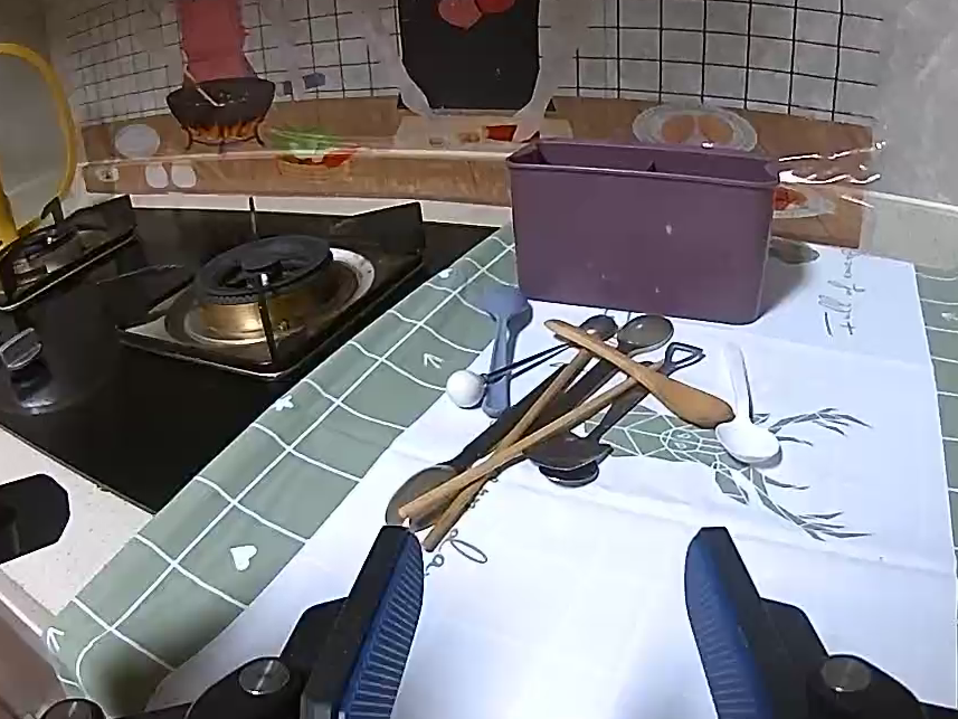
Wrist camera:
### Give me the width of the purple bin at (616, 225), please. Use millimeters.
180

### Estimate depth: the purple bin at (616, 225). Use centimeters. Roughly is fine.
47

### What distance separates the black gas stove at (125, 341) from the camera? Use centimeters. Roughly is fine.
49

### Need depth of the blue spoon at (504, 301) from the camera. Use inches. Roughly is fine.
19

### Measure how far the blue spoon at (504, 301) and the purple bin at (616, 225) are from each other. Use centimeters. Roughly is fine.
10

